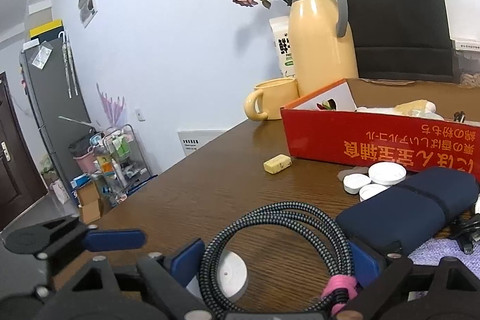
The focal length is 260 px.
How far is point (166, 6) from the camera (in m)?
0.898
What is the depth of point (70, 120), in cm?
190.4
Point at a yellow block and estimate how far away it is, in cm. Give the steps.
Pixel: (276, 163)
Opposite edges: (265, 170), (290, 157)
Apparent size = sqrt((290 - 265)^2 + (170 - 157)^2) = 28 px
Actual size: about 3.8 cm
Depth = focal length * actual size / apparent size = 260 * 3.8 / 28 = 35.3 cm
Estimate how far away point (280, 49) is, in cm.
58.3
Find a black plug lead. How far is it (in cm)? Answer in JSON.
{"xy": [472, 229], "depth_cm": 14.7}
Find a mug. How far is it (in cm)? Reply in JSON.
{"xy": [271, 100], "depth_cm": 53.4}
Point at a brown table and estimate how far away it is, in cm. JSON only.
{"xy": [205, 194], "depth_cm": 32.9}
